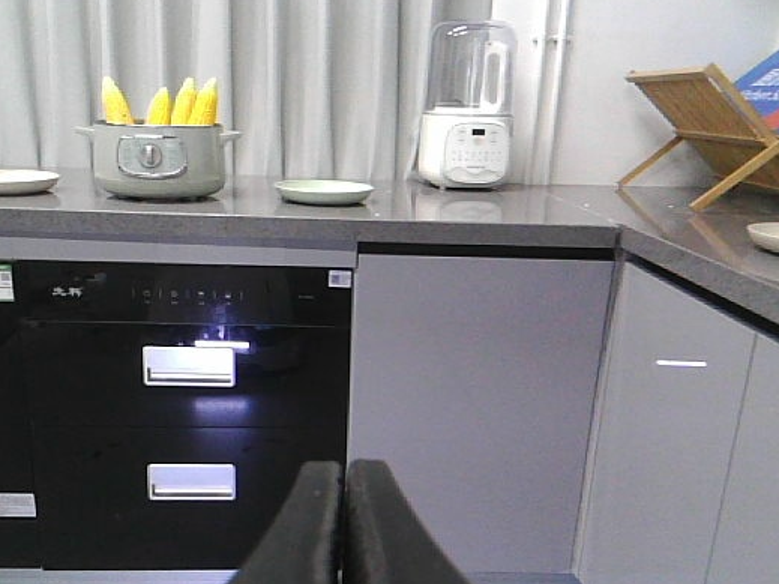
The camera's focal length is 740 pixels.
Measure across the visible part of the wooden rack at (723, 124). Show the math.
Real span ≈ 21.8 cm
Edges: (722, 195), (725, 76)
Apparent span = sqrt((725 - 722)^2 + (195 - 76)^2) = 119 px
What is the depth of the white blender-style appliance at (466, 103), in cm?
163.7
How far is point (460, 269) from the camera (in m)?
1.273
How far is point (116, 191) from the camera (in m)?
1.396
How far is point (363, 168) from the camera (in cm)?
183.5
